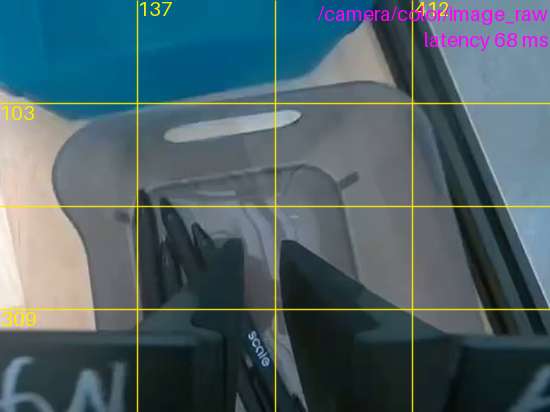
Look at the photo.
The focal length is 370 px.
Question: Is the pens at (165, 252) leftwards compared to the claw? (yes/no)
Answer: yes

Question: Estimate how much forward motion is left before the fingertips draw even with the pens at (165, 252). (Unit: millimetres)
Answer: 80

